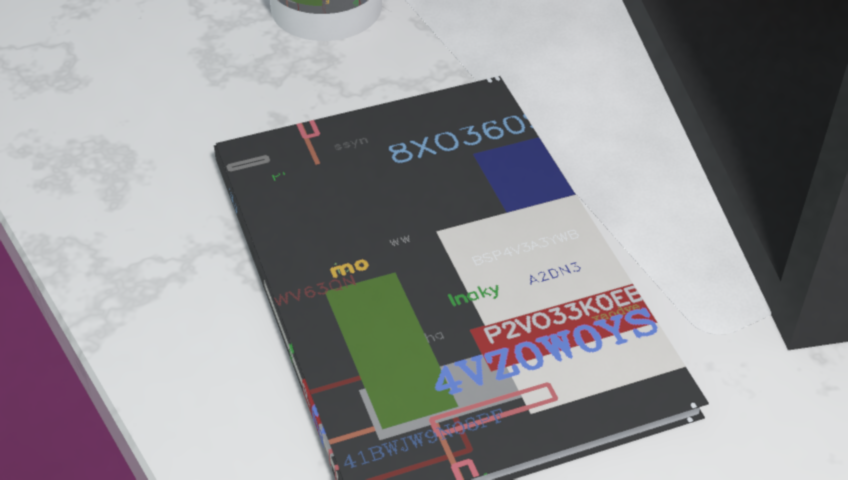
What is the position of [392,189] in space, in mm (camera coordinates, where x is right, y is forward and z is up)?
(-12, 503, 20)

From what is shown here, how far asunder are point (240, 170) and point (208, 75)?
0.074 metres

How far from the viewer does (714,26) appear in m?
0.562

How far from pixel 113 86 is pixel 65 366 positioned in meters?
0.816

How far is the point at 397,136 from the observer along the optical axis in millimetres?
524

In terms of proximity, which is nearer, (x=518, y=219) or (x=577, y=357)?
(x=577, y=357)

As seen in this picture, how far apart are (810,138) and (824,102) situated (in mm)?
24

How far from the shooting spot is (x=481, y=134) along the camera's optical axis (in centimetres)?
52.5

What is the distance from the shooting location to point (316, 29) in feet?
1.895

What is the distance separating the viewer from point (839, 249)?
42.3 centimetres

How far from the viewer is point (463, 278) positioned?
47.1 cm

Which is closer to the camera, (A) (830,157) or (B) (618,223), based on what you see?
(A) (830,157)

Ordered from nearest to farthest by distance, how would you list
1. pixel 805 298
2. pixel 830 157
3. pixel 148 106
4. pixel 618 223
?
pixel 830 157
pixel 805 298
pixel 618 223
pixel 148 106

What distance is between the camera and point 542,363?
0.444m

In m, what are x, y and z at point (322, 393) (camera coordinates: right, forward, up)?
(-0.034, 0.435, -0.052)

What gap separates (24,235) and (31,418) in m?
0.828

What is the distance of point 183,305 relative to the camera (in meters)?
0.474
